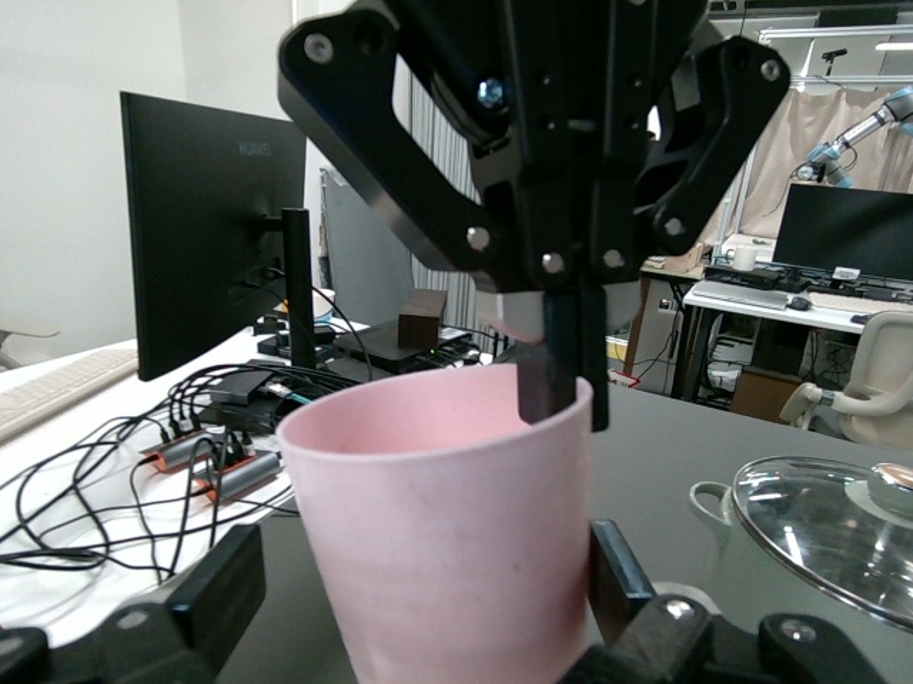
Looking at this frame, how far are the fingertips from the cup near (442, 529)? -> Looks like 2.5 in.
